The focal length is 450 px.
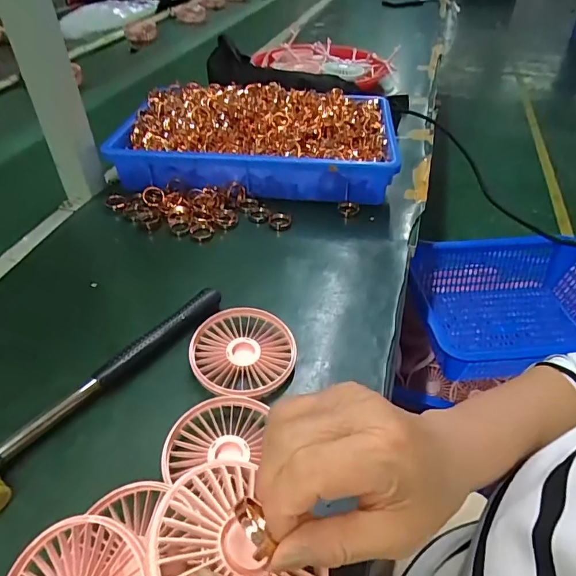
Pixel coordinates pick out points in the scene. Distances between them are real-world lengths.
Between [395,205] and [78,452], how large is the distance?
0.44 m

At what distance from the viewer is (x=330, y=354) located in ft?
1.30

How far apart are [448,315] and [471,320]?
0.139 feet

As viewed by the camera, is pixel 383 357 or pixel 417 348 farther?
pixel 417 348

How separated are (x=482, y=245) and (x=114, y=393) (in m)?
0.78

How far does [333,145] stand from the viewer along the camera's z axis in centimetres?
61.8

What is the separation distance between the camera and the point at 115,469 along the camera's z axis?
31.2cm

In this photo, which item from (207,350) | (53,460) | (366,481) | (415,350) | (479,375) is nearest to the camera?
(366,481)

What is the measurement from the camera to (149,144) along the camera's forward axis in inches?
22.69

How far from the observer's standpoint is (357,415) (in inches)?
8.22

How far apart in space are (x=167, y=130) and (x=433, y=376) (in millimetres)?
613

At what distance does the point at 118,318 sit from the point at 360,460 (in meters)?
0.31

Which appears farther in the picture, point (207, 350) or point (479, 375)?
point (479, 375)

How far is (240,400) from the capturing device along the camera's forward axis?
1.129 feet

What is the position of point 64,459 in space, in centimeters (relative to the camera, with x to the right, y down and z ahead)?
(-15.7, 12.0, 31.6)

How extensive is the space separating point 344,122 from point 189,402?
0.45 m

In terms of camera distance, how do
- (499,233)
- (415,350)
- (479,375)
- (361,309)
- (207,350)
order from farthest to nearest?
1. (499,233)
2. (415,350)
3. (479,375)
4. (361,309)
5. (207,350)

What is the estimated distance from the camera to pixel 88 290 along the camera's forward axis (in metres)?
0.45

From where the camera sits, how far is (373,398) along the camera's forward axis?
222mm

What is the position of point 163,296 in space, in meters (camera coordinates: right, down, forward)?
(-0.126, 0.008, 0.455)

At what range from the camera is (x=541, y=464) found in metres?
0.25

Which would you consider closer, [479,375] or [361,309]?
[361,309]

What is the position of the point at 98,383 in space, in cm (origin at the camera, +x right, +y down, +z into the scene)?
(-14.9, 7.4, 35.2)
